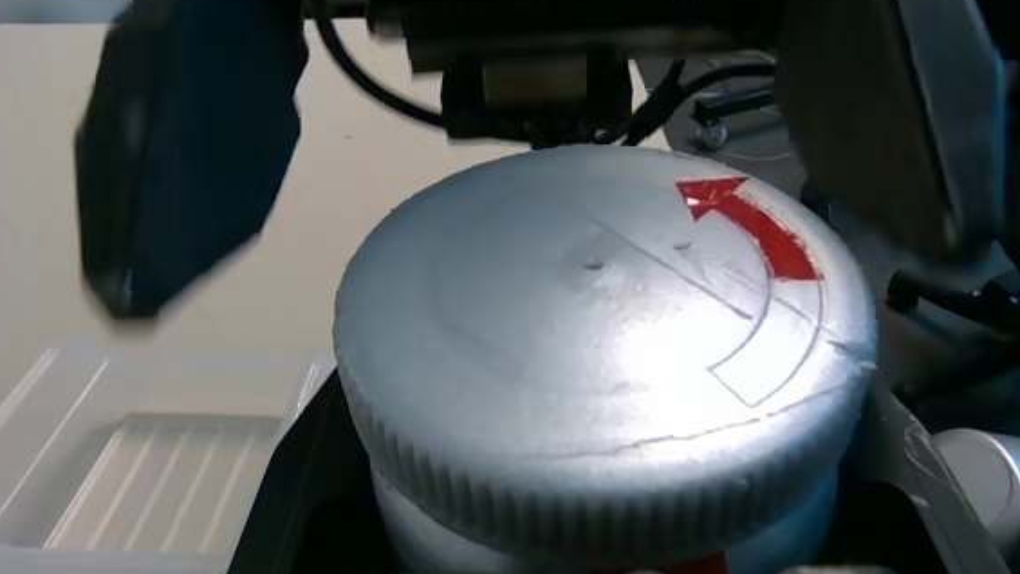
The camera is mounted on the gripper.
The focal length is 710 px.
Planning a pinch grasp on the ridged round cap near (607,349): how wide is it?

6.3 cm

